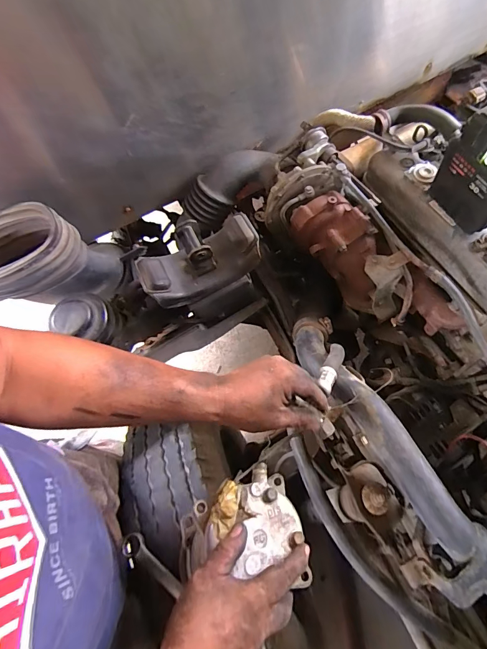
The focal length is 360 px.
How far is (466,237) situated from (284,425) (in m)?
0.417

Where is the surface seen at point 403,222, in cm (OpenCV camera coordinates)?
(31.0, -20.1, 63.8)

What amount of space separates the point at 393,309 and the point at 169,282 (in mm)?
400

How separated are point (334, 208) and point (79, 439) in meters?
0.602

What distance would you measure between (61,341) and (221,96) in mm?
481

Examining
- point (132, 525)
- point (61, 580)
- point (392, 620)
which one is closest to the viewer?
point (61, 580)

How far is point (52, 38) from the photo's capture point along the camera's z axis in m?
0.438

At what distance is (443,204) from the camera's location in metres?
0.545

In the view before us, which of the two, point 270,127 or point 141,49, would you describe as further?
point 270,127

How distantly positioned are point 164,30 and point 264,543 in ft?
2.185

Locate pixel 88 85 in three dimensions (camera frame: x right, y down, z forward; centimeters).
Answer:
(-22.0, -34.9, 50.0)

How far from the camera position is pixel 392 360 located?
738 mm

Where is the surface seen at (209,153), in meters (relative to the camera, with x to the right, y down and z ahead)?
(-0.065, -0.354, 0.698)

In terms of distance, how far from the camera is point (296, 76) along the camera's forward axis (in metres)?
0.616

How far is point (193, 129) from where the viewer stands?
63.5 cm

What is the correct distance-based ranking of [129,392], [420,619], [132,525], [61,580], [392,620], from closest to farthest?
[61,580], [129,392], [420,619], [132,525], [392,620]

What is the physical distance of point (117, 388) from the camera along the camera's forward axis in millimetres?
428

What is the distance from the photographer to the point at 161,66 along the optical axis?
50.4 cm

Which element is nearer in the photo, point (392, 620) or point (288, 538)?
point (288, 538)

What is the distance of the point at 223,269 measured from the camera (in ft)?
2.035

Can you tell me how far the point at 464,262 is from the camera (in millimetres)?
549

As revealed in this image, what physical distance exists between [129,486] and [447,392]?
1.997 feet

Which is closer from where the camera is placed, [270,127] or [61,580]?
[61,580]
